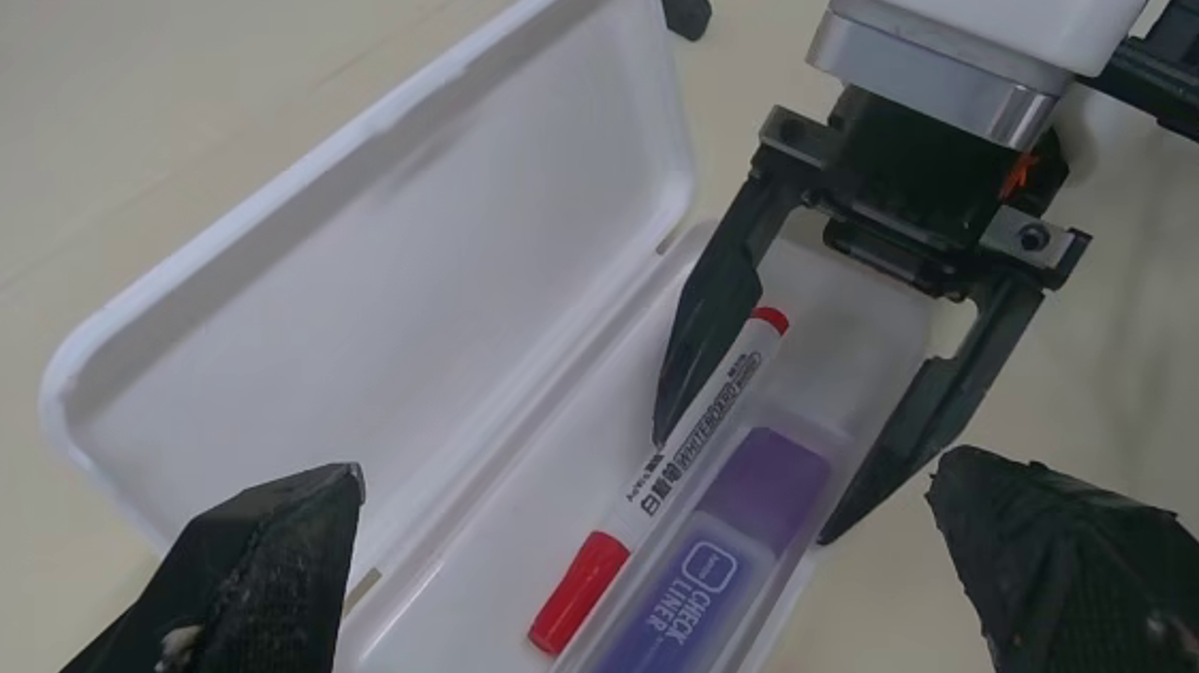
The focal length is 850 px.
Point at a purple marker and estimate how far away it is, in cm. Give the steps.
Location: (749, 518)
Edges: (643, 595), (722, 647)
Span in the image = √((722 - 643)² + (647 - 595)²) = 95 px
Physical span ≈ 2.3 cm
Distance from the camera = focal length × physical span / span in the image = 850 × 2.3 / 95 = 20.6 cm
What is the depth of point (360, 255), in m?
0.191
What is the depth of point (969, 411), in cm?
19.4
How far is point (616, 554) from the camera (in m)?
0.222
